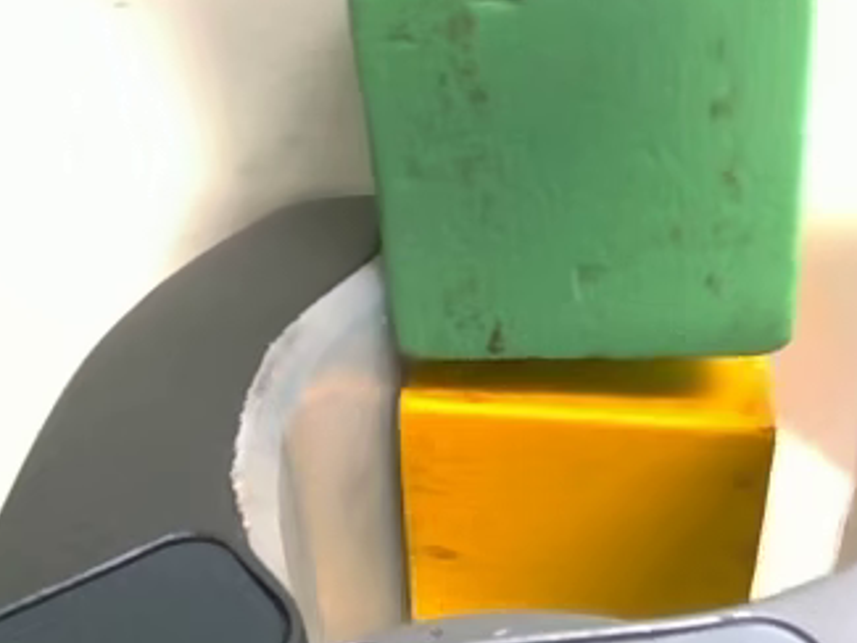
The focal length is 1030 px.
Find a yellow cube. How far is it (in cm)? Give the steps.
Pixel: (589, 486)
Edges: (402, 491), (768, 486)
Span in pixels = √((768 − 402)² + (491 − 486)²) = 366 px
True span ≈ 3.7 cm
Distance = focal length × true span / span in pixels = 1030 × 3.7 / 366 = 10.4 cm
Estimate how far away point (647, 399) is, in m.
0.102
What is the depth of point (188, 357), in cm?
9.2
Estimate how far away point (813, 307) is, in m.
0.142
